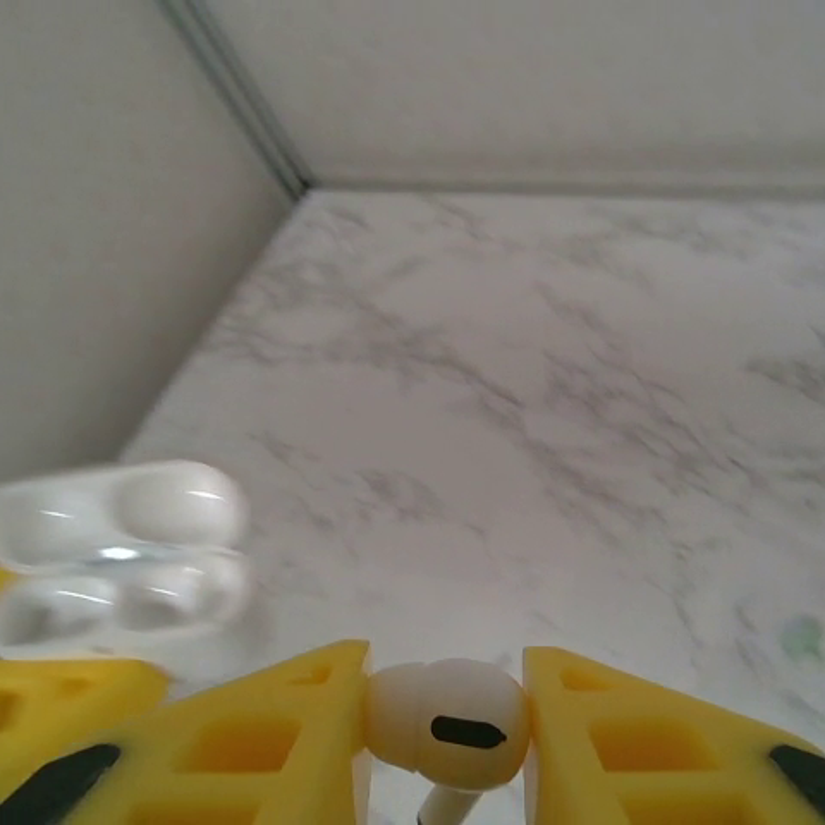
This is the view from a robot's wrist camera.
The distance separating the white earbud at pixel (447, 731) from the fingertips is 13mm.
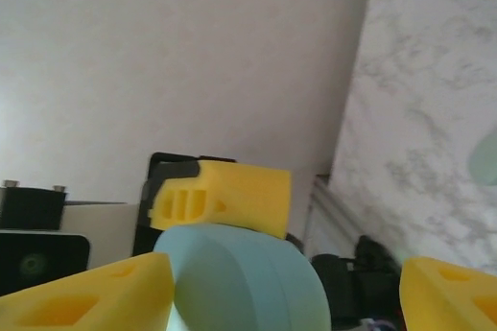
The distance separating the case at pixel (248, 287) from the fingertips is 18mm.
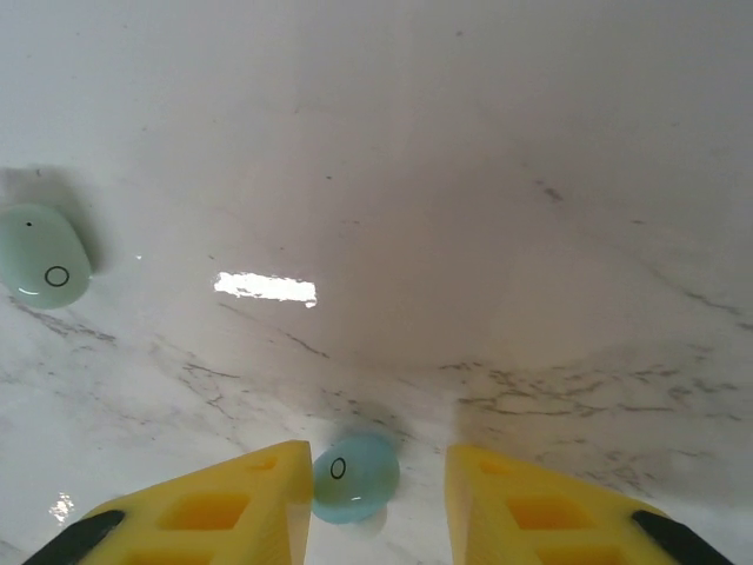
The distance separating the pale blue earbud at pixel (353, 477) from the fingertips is 6mm.
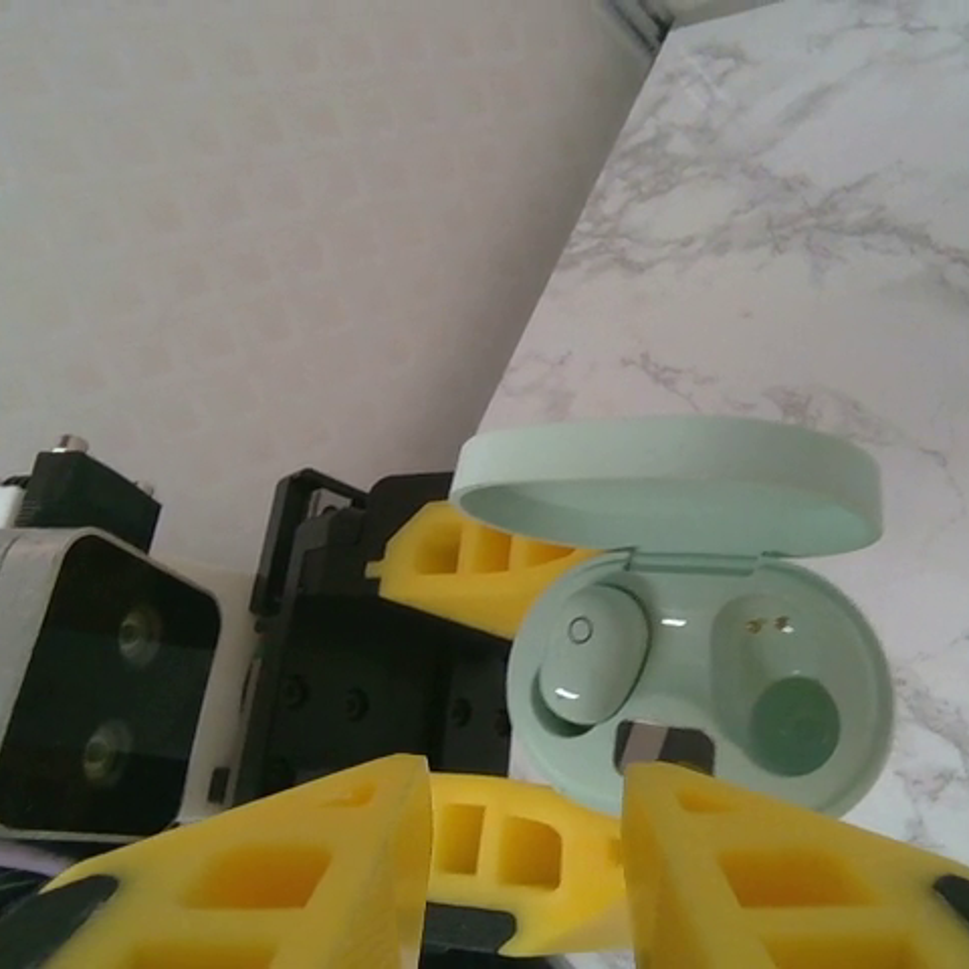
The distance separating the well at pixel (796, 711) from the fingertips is 40mm.
